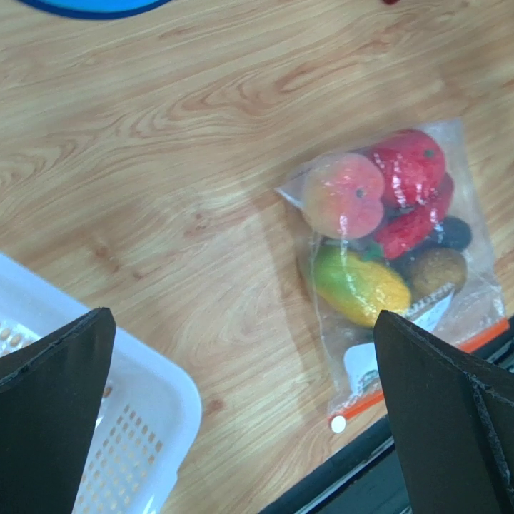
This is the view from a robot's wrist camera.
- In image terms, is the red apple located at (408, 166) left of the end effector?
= No.
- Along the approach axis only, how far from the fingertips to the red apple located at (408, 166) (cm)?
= 26.6
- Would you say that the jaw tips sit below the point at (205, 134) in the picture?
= Yes.
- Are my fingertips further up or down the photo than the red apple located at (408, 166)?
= Down.
